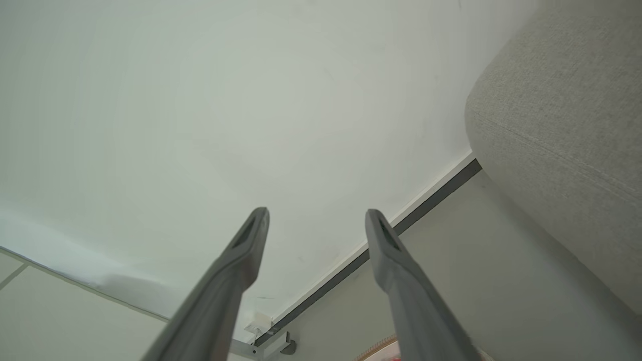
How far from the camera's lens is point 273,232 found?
0.804 meters

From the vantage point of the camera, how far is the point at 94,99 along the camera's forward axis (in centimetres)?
56.7

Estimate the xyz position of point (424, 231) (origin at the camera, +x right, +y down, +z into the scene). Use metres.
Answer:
(0.314, 0.101, 0.732)

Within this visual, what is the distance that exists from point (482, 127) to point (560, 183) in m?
0.136

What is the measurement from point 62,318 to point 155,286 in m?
0.295

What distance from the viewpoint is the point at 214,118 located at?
1.970 ft

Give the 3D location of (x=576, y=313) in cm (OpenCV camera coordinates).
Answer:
(41.3, 18.6, 36.7)

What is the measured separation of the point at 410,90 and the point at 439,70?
7.1 cm

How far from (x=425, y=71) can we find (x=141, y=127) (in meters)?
0.691

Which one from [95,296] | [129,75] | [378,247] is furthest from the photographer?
[95,296]

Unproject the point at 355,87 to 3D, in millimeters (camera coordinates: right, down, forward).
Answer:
(83, -253, 564)

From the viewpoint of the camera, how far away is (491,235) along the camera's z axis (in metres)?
0.555

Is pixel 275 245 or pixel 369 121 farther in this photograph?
pixel 275 245

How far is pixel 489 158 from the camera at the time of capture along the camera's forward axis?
13.09 inches

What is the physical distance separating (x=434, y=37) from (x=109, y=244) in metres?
1.135

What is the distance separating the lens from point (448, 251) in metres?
0.628

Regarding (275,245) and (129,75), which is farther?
(275,245)

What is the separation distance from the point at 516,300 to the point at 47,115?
44.53 inches

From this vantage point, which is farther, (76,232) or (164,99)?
(76,232)

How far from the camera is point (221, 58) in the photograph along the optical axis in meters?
0.530

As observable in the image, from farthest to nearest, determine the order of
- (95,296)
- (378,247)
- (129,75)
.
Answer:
(95,296) → (129,75) → (378,247)

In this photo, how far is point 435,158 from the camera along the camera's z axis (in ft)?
2.172

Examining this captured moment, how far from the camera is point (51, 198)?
0.720 meters
